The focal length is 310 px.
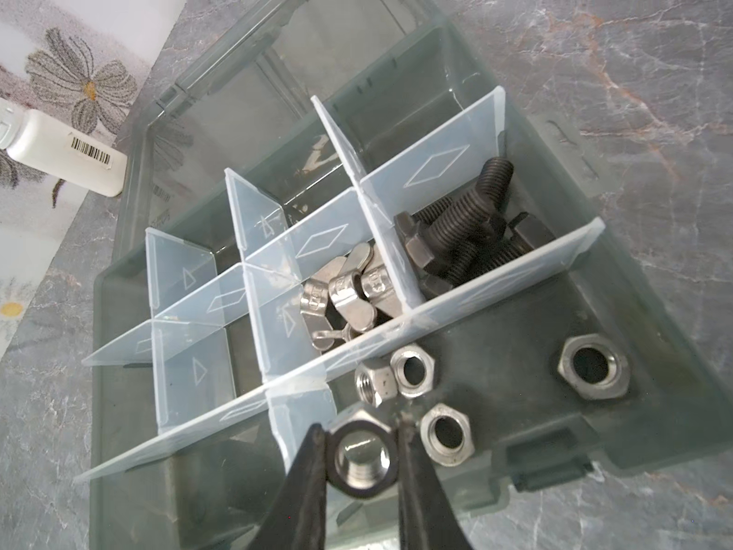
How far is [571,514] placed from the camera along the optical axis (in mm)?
137

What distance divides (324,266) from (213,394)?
10.5 centimetres

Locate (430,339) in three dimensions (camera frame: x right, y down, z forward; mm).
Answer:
(35, 33, 172)

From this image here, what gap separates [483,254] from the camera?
0.155 metres

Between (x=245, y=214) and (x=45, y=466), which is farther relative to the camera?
(x=45, y=466)

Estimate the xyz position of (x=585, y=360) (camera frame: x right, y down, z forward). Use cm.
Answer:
(9.5, 3.5, 13.9)

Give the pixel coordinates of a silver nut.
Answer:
(365, 459)

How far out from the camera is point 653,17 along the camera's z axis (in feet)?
0.537

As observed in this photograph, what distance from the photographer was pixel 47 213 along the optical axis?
39.8cm

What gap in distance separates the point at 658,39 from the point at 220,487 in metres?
0.353

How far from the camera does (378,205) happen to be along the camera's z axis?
159mm

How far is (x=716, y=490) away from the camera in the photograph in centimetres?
12.2

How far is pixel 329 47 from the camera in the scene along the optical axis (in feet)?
0.830

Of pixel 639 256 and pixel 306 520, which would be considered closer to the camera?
pixel 306 520

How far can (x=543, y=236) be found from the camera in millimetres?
138

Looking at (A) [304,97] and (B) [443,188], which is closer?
(B) [443,188]

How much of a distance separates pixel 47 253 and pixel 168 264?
359 mm

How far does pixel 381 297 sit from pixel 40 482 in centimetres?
37.9
